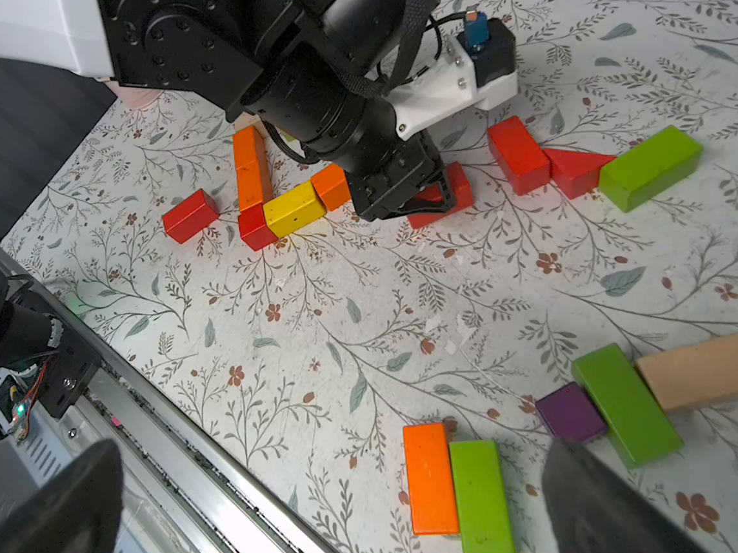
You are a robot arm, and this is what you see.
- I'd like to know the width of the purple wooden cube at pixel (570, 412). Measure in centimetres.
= 3.2
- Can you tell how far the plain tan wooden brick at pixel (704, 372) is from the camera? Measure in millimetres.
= 257
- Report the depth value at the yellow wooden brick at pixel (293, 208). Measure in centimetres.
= 44.3
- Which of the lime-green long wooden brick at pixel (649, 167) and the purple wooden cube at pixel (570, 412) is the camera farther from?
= lime-green long wooden brick
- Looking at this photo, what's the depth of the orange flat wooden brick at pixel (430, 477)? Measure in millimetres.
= 285
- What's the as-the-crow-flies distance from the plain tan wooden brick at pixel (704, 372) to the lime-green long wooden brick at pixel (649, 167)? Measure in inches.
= 5.5
